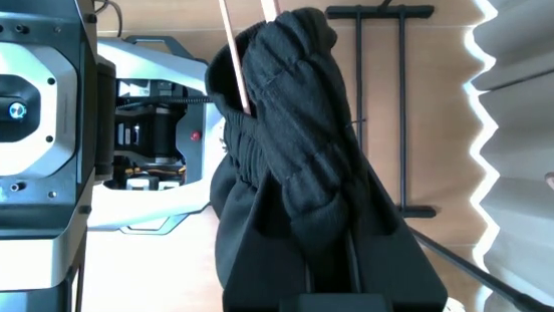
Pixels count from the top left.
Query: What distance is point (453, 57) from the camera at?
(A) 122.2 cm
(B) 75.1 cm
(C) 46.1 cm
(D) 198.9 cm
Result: A
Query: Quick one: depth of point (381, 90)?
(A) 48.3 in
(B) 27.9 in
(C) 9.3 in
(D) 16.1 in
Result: A
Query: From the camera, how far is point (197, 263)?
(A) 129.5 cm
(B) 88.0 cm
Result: A
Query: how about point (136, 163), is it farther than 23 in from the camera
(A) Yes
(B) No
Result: A
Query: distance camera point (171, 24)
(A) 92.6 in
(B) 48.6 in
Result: B
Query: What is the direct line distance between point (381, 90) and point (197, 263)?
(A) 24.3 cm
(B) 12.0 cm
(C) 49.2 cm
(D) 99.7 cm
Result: D
